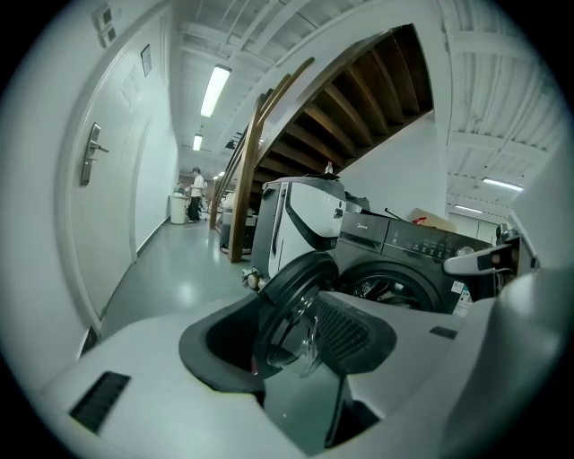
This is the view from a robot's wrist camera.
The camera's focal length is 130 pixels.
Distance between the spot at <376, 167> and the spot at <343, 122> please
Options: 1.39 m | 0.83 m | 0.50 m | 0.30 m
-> 0.83 m
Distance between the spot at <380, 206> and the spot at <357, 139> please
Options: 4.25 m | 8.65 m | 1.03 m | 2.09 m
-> 1.03 m
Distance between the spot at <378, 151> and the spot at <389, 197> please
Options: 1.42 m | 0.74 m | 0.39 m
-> 0.74 m
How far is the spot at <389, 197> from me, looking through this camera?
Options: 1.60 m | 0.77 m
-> 1.60 m
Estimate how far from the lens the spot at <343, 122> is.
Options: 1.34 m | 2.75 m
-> 1.34 m
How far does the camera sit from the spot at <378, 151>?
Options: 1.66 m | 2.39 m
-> 1.66 m
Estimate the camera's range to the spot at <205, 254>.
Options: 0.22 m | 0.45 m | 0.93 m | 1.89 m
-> 1.89 m
